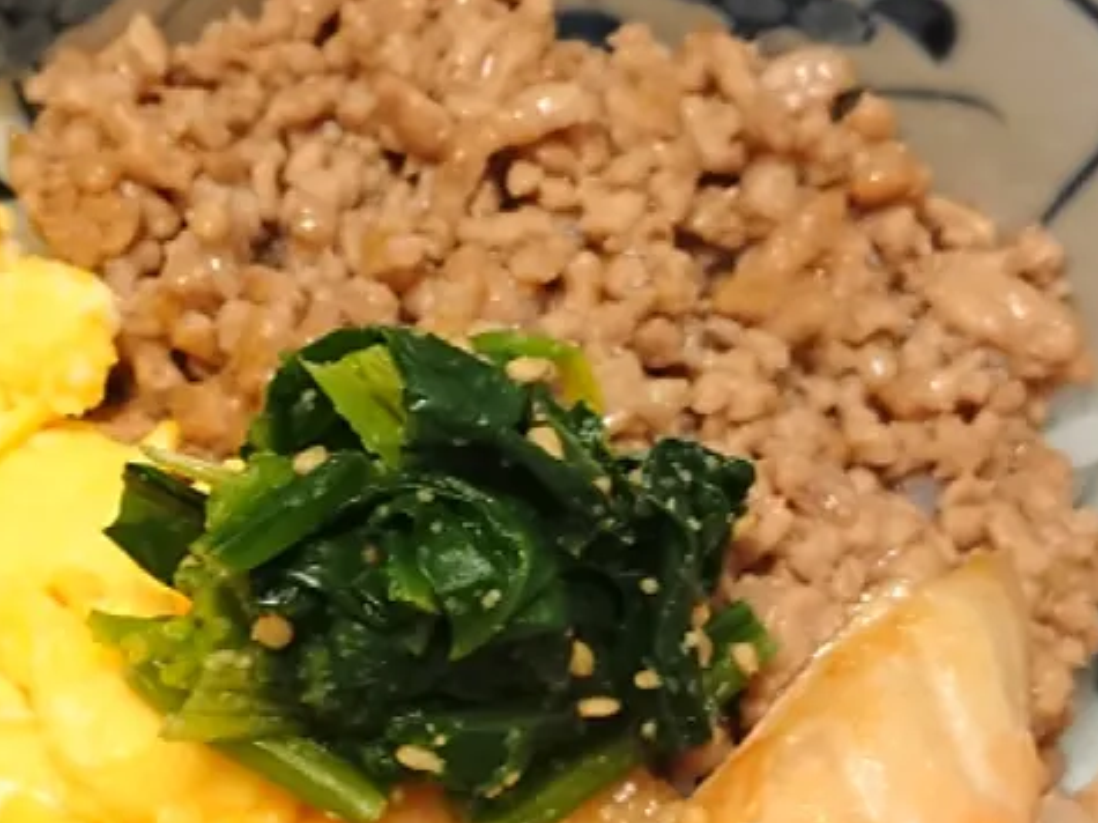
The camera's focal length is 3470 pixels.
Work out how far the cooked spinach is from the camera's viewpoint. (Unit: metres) roughly 0.248 m
